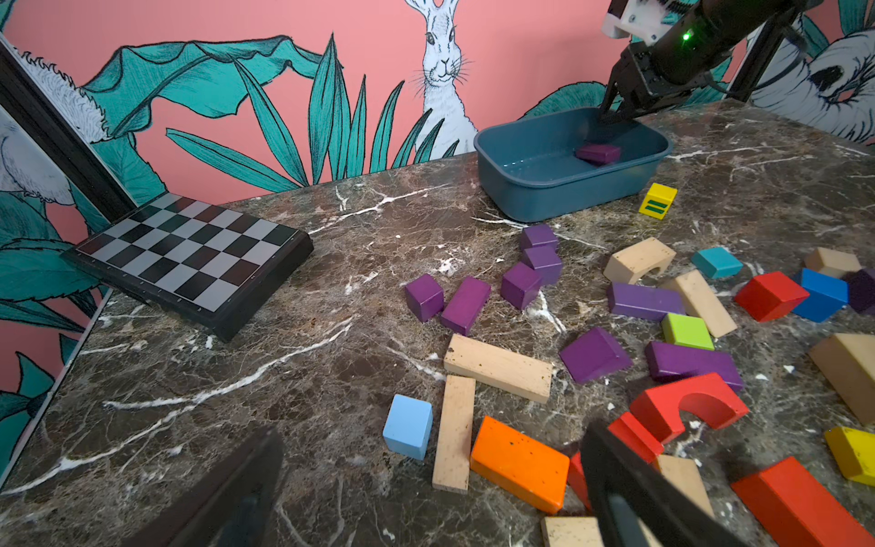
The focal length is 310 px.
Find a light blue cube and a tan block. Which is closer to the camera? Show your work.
Light blue cube: pixel (405, 431), depth ≈ 21.6 cm
Tan block: pixel (648, 255), depth ≈ 31.8 cm
Depths: 21.6 < 31.8
Answer: light blue cube
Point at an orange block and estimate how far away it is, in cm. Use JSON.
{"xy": [521, 464], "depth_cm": 20.0}
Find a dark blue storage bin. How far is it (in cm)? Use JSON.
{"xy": [527, 187], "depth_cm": 36.0}
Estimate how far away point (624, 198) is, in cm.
43.4
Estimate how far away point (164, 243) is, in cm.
38.2
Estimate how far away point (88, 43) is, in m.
0.371
